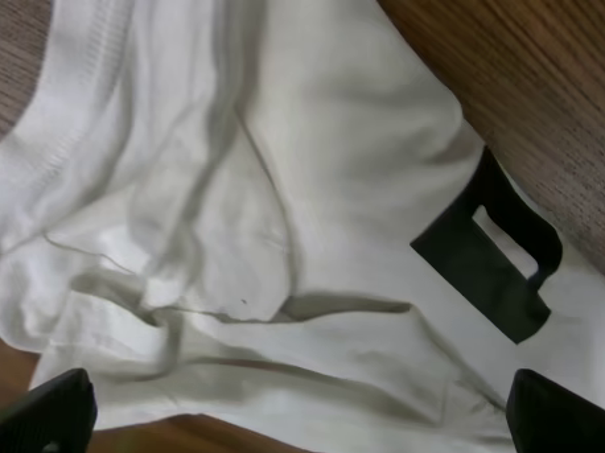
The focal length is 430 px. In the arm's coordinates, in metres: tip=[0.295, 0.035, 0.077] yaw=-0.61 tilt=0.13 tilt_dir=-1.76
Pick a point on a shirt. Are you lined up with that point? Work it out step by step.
Shirt: at (212, 198)
Spot straight below the gripper: (291, 201)
Offset right in the image ≈ -0.030 m
Offset up in the image ≈ 0.002 m
Image right, in the arm's axes = (cos(yaw), sin(yaw)) = (cos(-0.61), sin(-0.61)) = (0.820, -0.573)
Image up, in the arm's axes = (-sin(yaw), cos(yaw)) = (0.573, 0.820)
Move = offset right × image right + offset up × image up = -0.030 × (0.820, -0.573) + 0.002 × (0.573, 0.820) = (-0.023, 0.019) m
New position = tip + move = (0.295, 0.035) + (-0.023, 0.019) = (0.272, 0.054) m
Distance to move = √((-0.023)² + 0.019²) = 0.030 m
Lined up (within 0.02 m)? 0.030 ≥ 0.02, so no
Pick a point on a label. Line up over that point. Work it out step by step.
Label: at (492, 251)
Spot straight below the gripper: (291, 201)
Offset right in the image ≈ 0.089 m
Offset up in the image ≈ -0.027 m
Image right, in the arm's axes = (cos(yaw), sin(yaw)) = (cos(-0.61), sin(-0.61)) = (0.820, -0.573)
Image up, in the arm's axes = (-sin(yaw), cos(yaw)) = (0.573, 0.820)
Move = offset right × image right + offset up × image up = 0.089 × (0.820, -0.573) + (-0.027) × (0.573, 0.820) = (0.058, -0.073) m
New position = tip + move = (0.295, 0.035) + (0.058, -0.073) = (0.353, -0.038) m
Distance to move = √(0.058² + (-0.073)²) = 0.093 m
Lined up before moving (within 0.02 m)? 0.093 ≥ 0.02, so no
